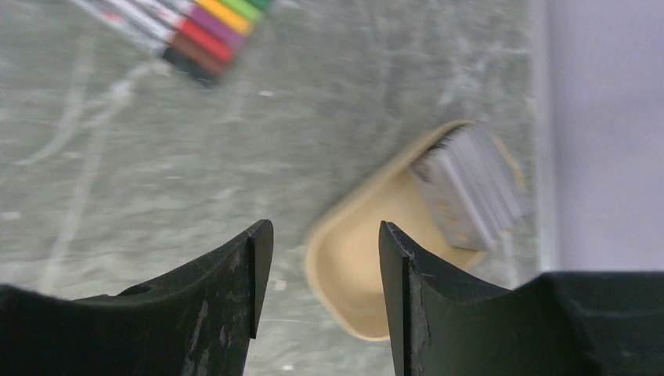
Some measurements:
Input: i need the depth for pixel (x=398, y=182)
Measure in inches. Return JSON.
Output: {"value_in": 11.6}
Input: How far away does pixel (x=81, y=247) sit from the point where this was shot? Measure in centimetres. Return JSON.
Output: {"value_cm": 23.5}
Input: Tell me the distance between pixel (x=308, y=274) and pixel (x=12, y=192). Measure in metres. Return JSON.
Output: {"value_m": 0.212}
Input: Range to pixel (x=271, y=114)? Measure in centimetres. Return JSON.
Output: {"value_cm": 27.2}
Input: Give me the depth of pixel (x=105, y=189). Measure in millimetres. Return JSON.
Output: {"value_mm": 239}
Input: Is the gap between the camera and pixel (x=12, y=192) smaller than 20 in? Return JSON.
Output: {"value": true}
